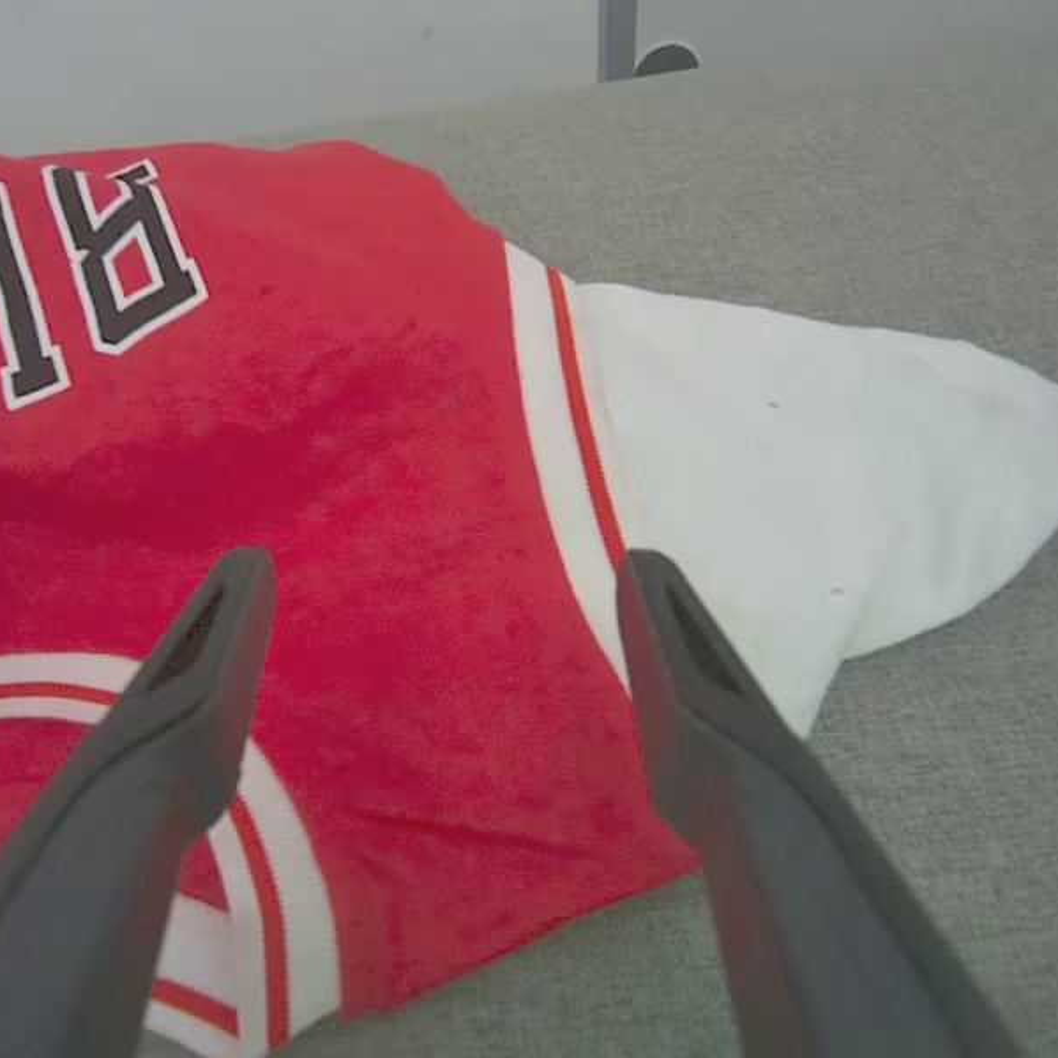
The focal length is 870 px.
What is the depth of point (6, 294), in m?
0.184
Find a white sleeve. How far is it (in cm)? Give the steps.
Pixel: (853, 463)
Opposite edges: (705, 300), (974, 602)
Size in pixels = √((974 - 705)² + (602 - 300)²) = 404 px
True size ≈ 8.9 cm
Depth = focal length × true size / size in pixels = 870 × 8.9 / 404 = 19.2 cm
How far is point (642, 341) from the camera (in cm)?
20.3
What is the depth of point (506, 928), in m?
0.142
